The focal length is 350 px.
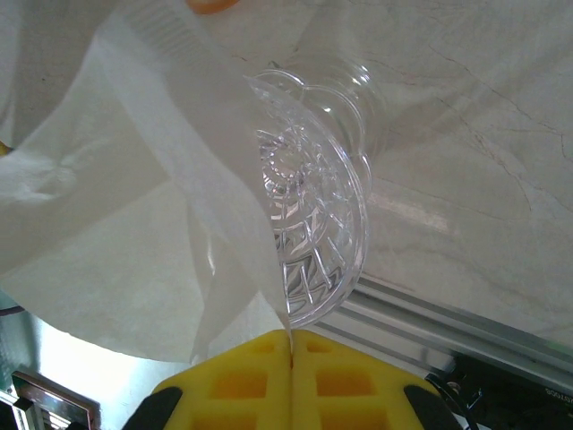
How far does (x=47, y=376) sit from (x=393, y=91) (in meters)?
0.723

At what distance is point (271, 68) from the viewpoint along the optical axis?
26.7cm

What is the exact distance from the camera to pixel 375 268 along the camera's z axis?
0.320m

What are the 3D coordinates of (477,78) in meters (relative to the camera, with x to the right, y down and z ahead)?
(0.129, -0.091, 0.231)

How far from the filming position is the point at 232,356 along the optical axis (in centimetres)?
7.5

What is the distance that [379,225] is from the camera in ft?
0.981

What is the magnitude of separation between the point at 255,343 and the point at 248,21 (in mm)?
248

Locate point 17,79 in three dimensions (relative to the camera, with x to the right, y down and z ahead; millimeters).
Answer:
(-263, -136, 347)

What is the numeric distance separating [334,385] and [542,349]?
33.0cm

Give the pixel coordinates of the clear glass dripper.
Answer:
[313,225]

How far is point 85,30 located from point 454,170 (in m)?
0.326

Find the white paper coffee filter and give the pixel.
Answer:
[135,242]

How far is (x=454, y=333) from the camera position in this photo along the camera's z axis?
1.071 ft

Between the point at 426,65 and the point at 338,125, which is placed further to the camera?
the point at 338,125

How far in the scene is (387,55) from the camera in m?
0.241

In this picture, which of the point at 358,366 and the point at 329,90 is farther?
the point at 329,90

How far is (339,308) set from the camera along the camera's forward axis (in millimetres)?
354

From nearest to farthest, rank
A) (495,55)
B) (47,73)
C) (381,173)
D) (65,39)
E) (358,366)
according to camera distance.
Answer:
1. (358,366)
2. (495,55)
3. (381,173)
4. (65,39)
5. (47,73)

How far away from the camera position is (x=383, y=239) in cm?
30.4
